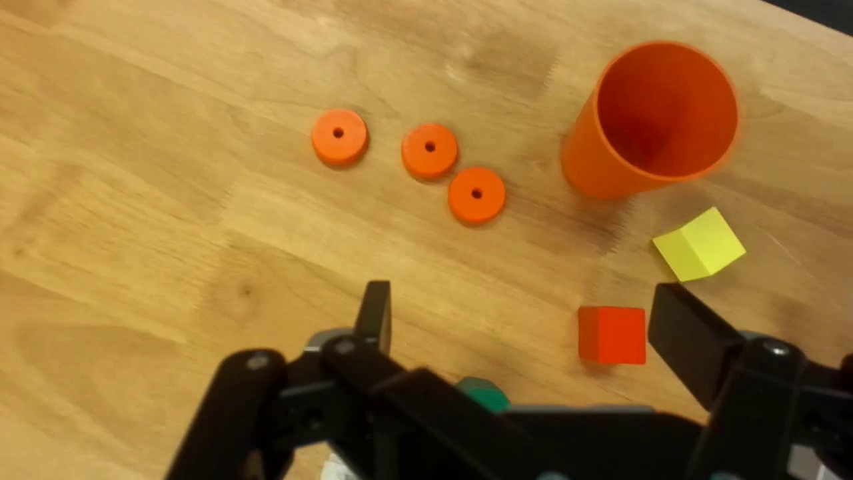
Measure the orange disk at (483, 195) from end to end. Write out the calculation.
Real size ≈ 3.7 cm
Endpoints: (448, 195), (505, 195)
Size in pixels = 505 - 448 = 57 px
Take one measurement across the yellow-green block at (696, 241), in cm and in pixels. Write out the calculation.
Real size ≈ 3.4 cm
Endpoints: (685, 224), (716, 272)
Size in pixels = sqrt((716 - 685)^2 + (272 - 224)^2) = 57 px
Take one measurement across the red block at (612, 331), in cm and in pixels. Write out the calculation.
Real size ≈ 3.2 cm
Endpoints: (612, 307), (612, 363)
Size in pixels = 363 - 307 = 56 px
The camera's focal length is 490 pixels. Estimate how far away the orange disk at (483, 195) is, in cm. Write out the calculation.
Depth = focal length * real size / size in pixels = 490 * 3.7 / 57 = 31.8 cm
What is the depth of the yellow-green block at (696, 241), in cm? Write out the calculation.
Depth = focal length * real size / size in pixels = 490 * 3.4 / 57 = 29.2 cm
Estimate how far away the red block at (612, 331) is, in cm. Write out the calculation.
Depth = focal length * real size / size in pixels = 490 * 3.2 / 56 = 28.0 cm
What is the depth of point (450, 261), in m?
0.316
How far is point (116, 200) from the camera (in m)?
0.309
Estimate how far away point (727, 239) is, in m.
0.300
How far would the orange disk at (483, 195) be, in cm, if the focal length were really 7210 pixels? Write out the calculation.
Depth = focal length * real size / size in pixels = 7210 * 3.7 / 57 = 468.0 cm
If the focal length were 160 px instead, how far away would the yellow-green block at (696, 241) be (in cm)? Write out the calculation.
Depth = focal length * real size / size in pixels = 160 * 3.4 / 57 = 9.5 cm
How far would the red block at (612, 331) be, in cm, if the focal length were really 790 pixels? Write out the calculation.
Depth = focal length * real size / size in pixels = 790 * 3.2 / 56 = 45.1 cm
